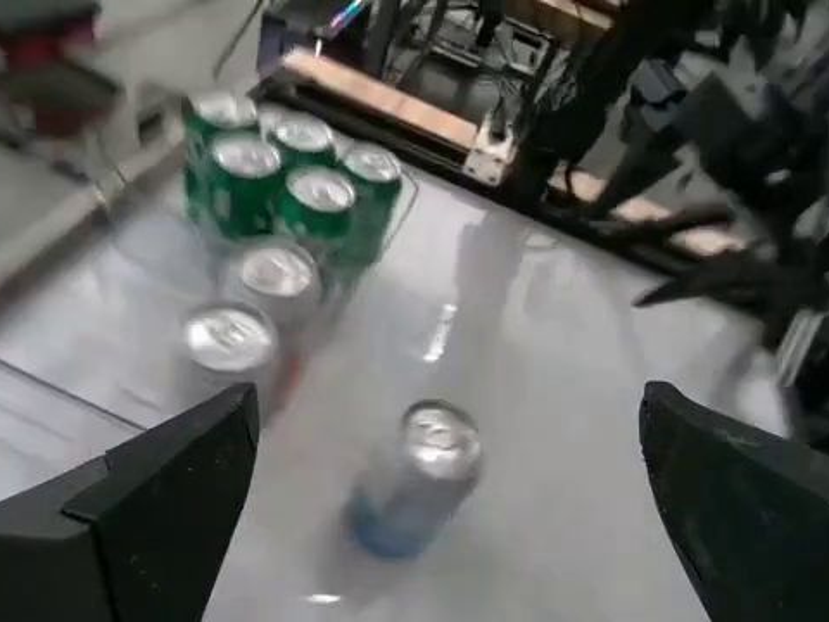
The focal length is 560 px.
Q: A caption banner slides in from one edge of the photo. From which edge, top or bottom, must it come to cover the green can at (244, 163) before the silver-topped can at (270, 279)?
A: top
Q: Does a leftward nudge carry the green can at (244, 163) away from the centre or toward the centre of the image?
A: away from the centre
Q: Counting pixel rows from the top of the image, which of the green can at (244, 163) or the silver-topped can at (270, 279) has the higher row index?
A: the silver-topped can
Q: Sideways bump of the green can at (244, 163) with the gripper: leading edge is right or left, camera view?
A: left
